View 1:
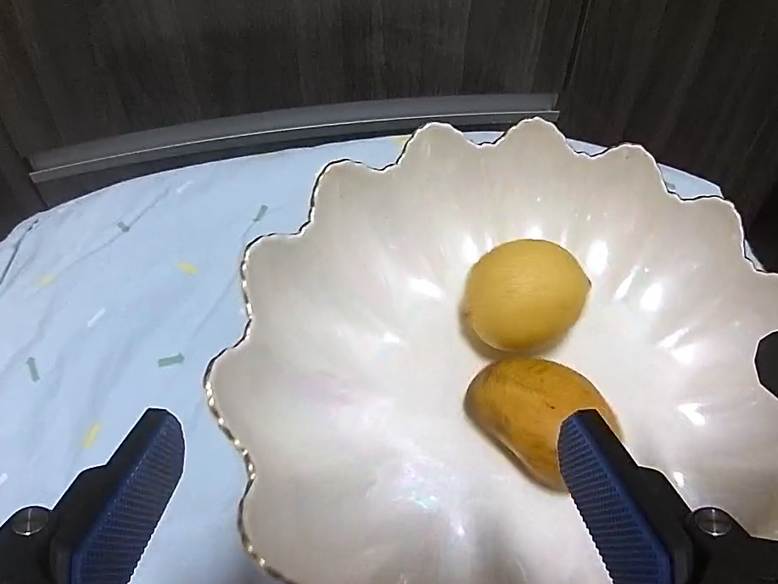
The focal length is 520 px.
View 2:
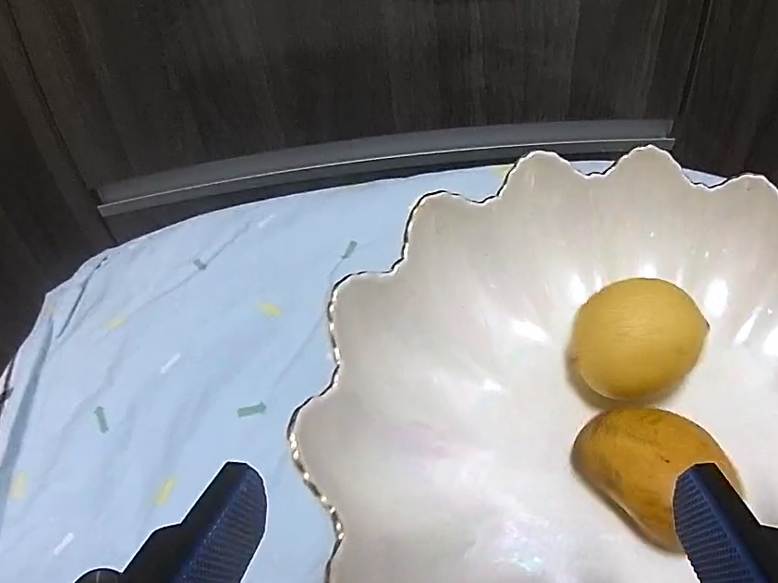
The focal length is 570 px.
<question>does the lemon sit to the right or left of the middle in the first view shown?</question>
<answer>right</answer>
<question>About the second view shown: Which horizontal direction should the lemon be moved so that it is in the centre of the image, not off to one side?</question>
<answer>left</answer>
